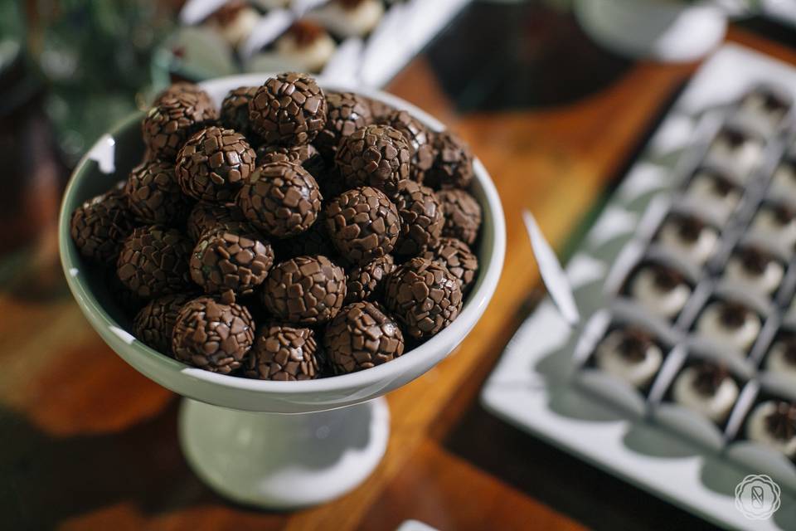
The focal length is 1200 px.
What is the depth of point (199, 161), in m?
0.444
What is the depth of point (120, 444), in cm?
54.5
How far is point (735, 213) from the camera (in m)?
0.656
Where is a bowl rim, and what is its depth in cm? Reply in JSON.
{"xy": [303, 385], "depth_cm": 42.6}
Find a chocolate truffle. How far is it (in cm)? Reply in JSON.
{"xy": [281, 199], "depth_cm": 43.2}
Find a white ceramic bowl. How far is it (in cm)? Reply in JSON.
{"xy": [245, 389], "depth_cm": 42.2}
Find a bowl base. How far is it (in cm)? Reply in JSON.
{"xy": [283, 452], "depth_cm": 52.4}
